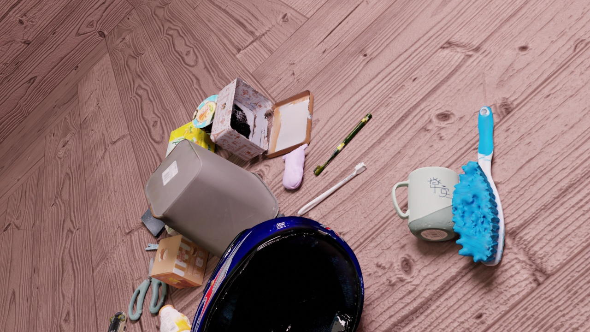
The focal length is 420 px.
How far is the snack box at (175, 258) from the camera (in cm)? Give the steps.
Edges: (156, 254), (205, 269)
Real size across the line of sight ≈ 12.1 cm
Apparent size = sqrt((205 - 156)^2 + (269 - 254)^2) = 51 px
Distance from the camera = focal length * real size / apparent size = 420 * 12.1 / 51 = 99.6 cm
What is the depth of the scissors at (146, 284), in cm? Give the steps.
Edges: (153, 261), (128, 313)
Real size across the line of sight ≈ 14.7 cm
Apparent size = sqrt((153 - 128)^2 + (313 - 261)^2) = 58 px
Distance from the camera = focal length * real size / apparent size = 420 * 14.7 / 58 = 106.4 cm
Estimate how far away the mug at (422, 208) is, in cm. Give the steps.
Edges: (426, 166), (426, 241)
Real size across the line of sight ≈ 12.5 cm
Apparent size = 241 - 166 = 75 px
Distance from the camera = focal length * real size / apparent size = 420 * 12.5 / 75 = 70.0 cm
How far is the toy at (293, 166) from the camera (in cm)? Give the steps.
Edges: (299, 146), (293, 189)
Real size across the line of sight ≈ 10.2 cm
Apparent size = sqrt((299 - 293)^2 + (189 - 146)^2) = 43 px
Distance from the camera = focal length * real size / apparent size = 420 * 10.2 / 43 = 99.6 cm
